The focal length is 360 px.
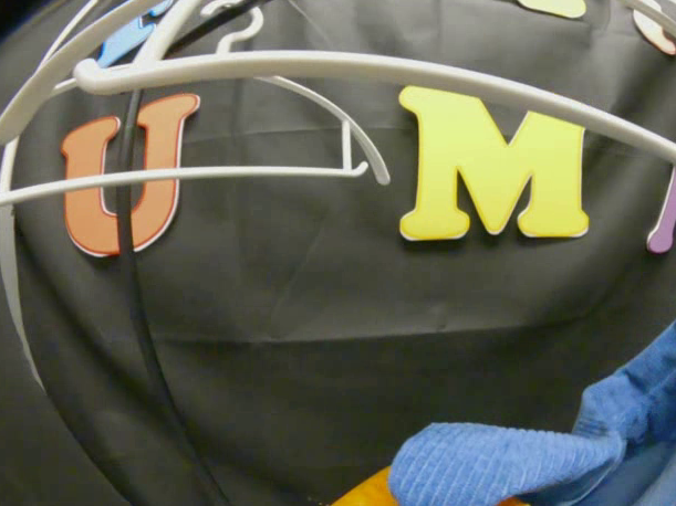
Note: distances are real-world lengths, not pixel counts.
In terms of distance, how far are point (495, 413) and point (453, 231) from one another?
0.403 meters

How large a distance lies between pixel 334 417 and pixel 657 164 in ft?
2.743

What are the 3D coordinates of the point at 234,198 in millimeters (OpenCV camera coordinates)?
(-163, -98, 526)

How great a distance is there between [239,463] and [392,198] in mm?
626

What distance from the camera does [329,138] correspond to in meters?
0.524

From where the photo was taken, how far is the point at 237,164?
1.725 ft

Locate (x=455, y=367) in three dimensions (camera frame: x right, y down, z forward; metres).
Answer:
(0.195, 0.220, 0.544)

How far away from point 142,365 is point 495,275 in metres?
0.640

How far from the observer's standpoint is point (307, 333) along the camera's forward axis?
54.3 centimetres

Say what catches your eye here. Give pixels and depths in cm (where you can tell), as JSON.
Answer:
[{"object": "white hanger", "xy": [430, 72]}, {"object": "dark rail", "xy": [136, 290], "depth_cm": 33.1}]

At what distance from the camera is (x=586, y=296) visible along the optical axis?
1.733 ft

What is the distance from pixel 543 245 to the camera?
53.0 centimetres

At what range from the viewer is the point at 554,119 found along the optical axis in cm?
48.4

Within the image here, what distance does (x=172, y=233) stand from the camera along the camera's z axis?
20.50 inches

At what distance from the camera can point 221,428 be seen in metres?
0.556
